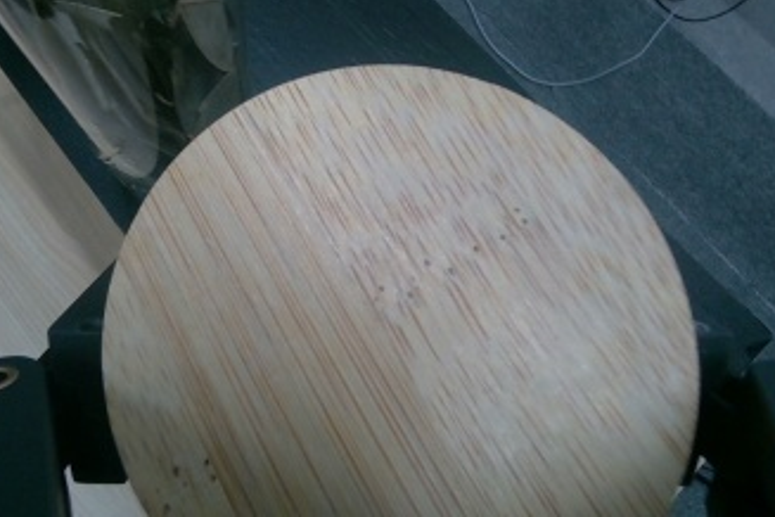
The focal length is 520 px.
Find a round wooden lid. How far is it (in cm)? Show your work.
Location: (399, 330)
Edges: (112, 290), (683, 290)
Apparent size = 683 - 112 = 571 px
Real size ~ 7.8 cm
Depth = focal length * real size / apparent size = 520 * 7.8 / 571 = 7.1 cm
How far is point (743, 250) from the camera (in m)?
1.19
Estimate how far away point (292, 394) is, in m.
0.07
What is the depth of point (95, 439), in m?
0.08
